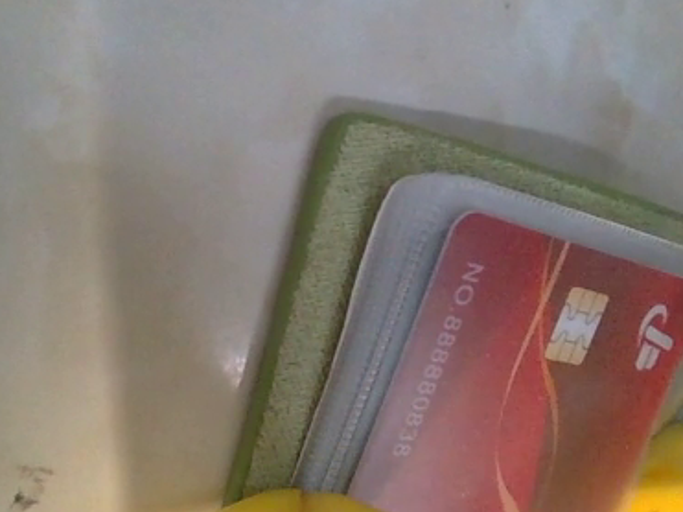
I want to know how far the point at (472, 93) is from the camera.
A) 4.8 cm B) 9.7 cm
B

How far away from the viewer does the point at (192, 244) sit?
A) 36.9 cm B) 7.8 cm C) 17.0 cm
B

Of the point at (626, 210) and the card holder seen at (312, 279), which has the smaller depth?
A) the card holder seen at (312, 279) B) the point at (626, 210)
A

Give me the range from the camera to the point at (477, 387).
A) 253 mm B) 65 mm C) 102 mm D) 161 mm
C

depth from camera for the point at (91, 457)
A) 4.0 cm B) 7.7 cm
B

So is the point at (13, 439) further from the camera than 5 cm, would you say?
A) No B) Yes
B

